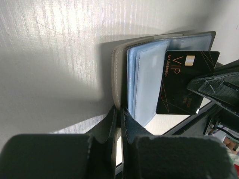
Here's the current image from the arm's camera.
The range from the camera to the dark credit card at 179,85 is 0.16 metres.
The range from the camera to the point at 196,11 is 0.16 metres.
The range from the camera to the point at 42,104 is 0.10 metres.
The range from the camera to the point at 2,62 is 0.08 metres.
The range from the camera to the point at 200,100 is 0.16 metres.
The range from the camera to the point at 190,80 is 0.15 metres.
